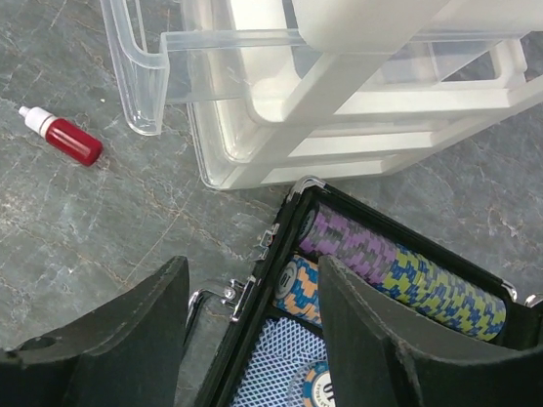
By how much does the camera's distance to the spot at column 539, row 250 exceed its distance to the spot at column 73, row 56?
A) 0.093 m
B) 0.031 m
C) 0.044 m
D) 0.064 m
A) 0.093 m
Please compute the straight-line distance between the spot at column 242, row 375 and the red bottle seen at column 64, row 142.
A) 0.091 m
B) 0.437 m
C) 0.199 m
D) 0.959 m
C) 0.199 m
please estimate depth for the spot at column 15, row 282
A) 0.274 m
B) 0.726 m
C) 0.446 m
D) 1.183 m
A) 0.274 m
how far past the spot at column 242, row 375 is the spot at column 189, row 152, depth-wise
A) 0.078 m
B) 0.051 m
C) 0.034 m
B) 0.051 m
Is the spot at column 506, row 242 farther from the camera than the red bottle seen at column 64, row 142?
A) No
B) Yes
B) Yes
